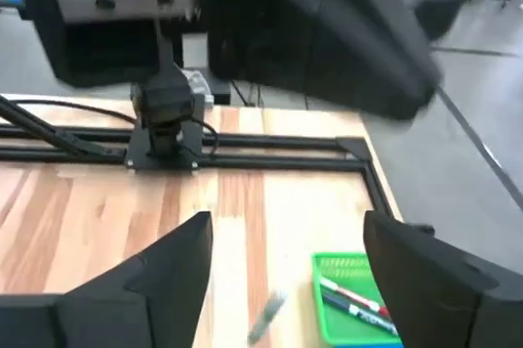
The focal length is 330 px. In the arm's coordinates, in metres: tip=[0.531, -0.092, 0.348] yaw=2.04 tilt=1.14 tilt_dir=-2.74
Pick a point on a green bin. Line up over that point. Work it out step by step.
Green bin: pixel (356, 294)
Going straight down, the gripper lands: below the picture
Offset right in the picture: about 0.183 m
Offset up in the picture: about 0.135 m
Picture right, in the arm's axes = (cos(yaw), sin(yaw)) = (cos(2.04), sin(2.04)) = (-0.452, 0.892)
Picture up, in the arm's axes = (-sin(yaw), cos(yaw)) = (-0.892, -0.452)
Move = offset right * picture right + offset up * picture up = 0.183 * (-0.452, 0.892) + 0.135 * (-0.892, -0.452) = (-0.203, 0.102) m
Target = tip + move = (0.531, -0.092) + (-0.203, 0.102) = (0.328, 0.010) m
Length of the move = sqrt((-0.203)^2 + 0.102^2) = 0.227 m
Lined up already (within 0.02 m)? 0.227 >= 0.02, so no
